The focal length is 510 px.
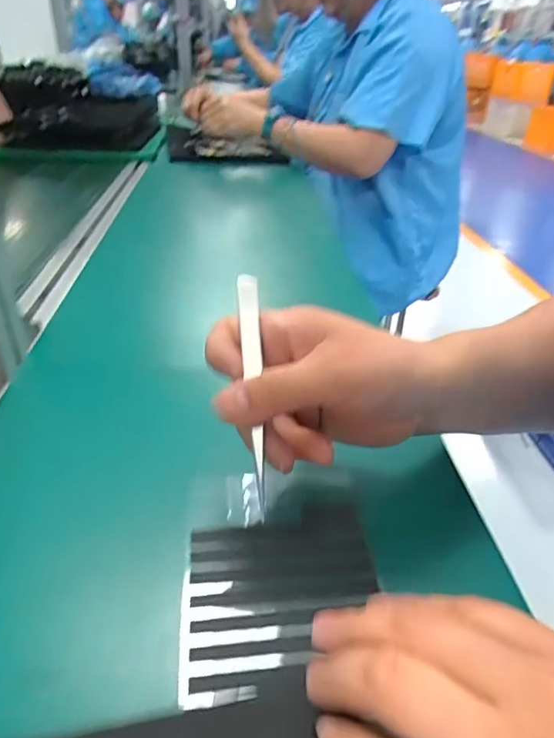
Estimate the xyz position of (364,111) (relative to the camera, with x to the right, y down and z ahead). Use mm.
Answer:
(155, -452, 900)

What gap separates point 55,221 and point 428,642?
1126 mm

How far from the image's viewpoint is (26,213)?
41.96 inches

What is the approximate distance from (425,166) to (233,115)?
0.401 m

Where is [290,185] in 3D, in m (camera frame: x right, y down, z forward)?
(0.028, -0.363, 1.009)

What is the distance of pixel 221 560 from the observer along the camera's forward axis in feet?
0.840

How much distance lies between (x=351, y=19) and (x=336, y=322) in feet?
3.694

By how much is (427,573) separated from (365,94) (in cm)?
88.1

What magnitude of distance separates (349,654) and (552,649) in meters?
0.059

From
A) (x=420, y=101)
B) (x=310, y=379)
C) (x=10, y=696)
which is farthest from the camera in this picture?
(x=420, y=101)

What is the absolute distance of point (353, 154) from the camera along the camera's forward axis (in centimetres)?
101.0

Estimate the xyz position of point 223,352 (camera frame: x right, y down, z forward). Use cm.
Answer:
(-2.6, -0.8, 25.3)

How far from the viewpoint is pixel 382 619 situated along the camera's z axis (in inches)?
6.60

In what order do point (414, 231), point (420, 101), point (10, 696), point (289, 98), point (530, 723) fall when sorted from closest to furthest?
point (530, 723)
point (10, 696)
point (420, 101)
point (414, 231)
point (289, 98)

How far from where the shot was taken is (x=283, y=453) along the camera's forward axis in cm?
24.3

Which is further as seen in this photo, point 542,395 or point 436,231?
point 436,231

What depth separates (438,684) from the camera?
0.137m

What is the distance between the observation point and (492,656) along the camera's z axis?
138 mm

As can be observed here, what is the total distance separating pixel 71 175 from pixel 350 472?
0.957m

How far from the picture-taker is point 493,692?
12.9 centimetres

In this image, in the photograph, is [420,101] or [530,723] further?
[420,101]

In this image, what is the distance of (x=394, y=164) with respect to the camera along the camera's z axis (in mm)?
1009

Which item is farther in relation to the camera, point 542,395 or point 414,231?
point 414,231
